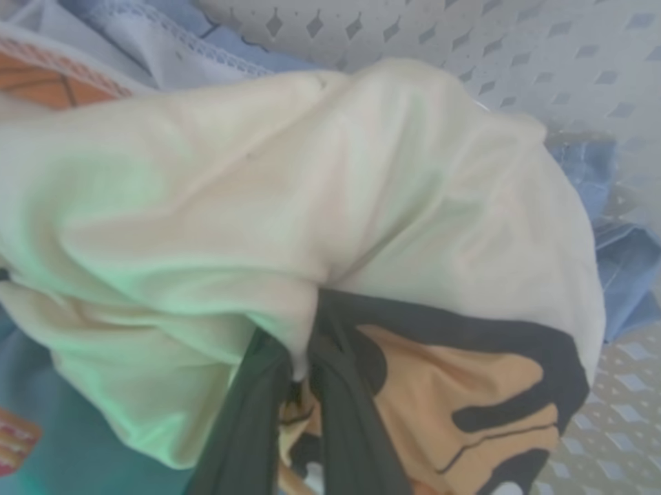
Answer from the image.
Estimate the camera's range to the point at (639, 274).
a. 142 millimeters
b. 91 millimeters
b
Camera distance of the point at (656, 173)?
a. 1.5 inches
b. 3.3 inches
b
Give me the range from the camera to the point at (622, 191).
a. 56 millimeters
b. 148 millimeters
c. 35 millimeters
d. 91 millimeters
d
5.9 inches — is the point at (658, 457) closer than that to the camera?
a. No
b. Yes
b
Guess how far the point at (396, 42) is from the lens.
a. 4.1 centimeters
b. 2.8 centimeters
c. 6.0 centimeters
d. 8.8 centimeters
d
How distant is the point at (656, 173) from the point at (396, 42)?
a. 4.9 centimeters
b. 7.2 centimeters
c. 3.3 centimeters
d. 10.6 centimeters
b
